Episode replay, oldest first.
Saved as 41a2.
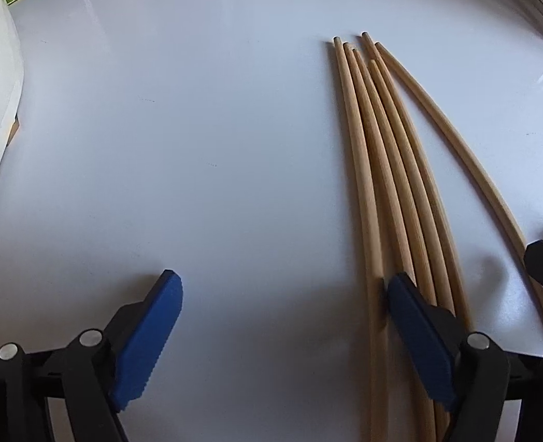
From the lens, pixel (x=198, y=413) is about eleven centimetres away.
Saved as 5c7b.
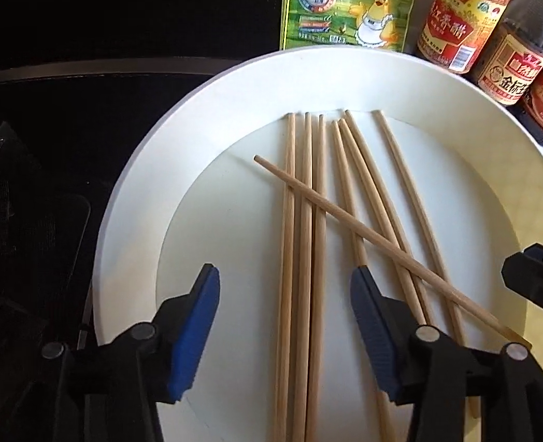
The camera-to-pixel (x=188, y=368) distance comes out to eight centimetres.
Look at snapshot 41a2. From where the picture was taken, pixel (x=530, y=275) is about eleven centimetres away.
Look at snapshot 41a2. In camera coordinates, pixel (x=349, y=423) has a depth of eleven centimetres.
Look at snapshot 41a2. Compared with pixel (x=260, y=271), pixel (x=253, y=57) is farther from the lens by three centimetres.
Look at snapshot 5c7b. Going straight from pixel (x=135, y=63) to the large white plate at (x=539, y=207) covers thirty-nine centimetres.
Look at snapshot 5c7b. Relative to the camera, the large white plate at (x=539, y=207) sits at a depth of seventeen centimetres.
